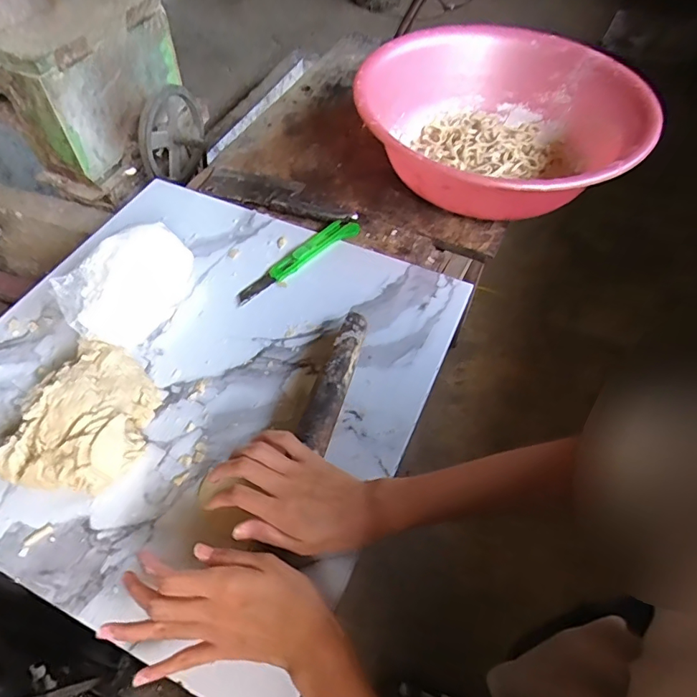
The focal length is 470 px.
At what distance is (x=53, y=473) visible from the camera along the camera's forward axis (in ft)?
1.41

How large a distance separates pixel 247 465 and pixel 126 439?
5.15 inches

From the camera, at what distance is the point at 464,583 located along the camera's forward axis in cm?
117.9

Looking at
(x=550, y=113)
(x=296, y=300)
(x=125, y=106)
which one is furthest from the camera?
(x=125, y=106)

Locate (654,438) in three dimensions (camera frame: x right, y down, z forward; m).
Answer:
(1.110, 0.327, 1.716)

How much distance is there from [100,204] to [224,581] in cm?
90.5

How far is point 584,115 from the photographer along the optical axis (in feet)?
2.46

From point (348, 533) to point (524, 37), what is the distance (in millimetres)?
826

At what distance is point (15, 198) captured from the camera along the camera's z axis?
997 millimetres

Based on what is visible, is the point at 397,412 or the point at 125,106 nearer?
the point at 397,412

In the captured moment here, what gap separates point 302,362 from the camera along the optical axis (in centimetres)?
52.7

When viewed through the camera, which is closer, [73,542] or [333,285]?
[73,542]

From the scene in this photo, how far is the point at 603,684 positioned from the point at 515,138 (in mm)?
736

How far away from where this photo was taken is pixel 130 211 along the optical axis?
653 millimetres

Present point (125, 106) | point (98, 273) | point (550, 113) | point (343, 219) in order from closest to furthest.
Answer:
point (98, 273), point (343, 219), point (550, 113), point (125, 106)

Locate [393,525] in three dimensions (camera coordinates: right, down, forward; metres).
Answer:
(0.036, 0.143, 0.380)

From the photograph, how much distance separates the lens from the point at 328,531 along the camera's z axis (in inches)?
14.87

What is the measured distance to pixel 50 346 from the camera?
0.54 metres

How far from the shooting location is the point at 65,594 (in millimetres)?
400

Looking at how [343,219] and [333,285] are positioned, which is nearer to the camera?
[333,285]

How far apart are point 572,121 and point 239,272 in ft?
1.96

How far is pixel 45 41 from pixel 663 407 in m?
2.24

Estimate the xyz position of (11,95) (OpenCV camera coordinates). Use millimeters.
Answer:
(-607, -456, 851)
